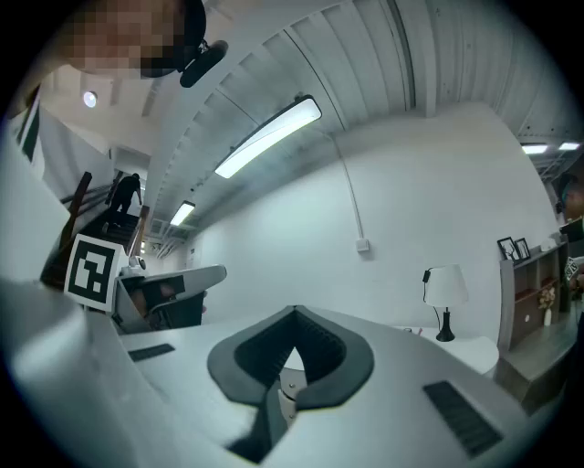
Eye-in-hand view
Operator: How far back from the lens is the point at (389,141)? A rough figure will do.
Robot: 939mm.
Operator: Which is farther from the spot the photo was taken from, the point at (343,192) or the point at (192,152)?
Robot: The point at (192,152).
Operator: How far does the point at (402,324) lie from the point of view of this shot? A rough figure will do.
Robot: 683mm.
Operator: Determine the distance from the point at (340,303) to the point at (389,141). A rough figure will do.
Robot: 1449mm.
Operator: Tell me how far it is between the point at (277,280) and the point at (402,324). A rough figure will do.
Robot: 1129mm.
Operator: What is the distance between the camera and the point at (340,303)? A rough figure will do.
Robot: 967mm.
